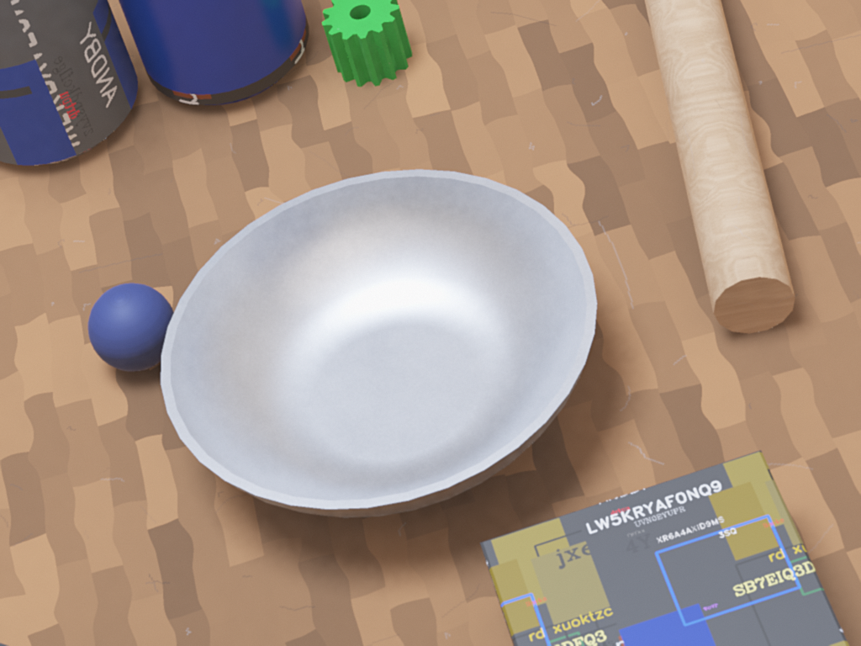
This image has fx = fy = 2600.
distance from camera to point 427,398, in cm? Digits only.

80.2

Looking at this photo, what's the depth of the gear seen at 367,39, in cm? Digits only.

89.2

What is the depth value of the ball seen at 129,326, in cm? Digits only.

82.0

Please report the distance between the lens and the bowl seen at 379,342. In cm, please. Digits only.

82.2

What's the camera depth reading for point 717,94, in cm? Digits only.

83.4

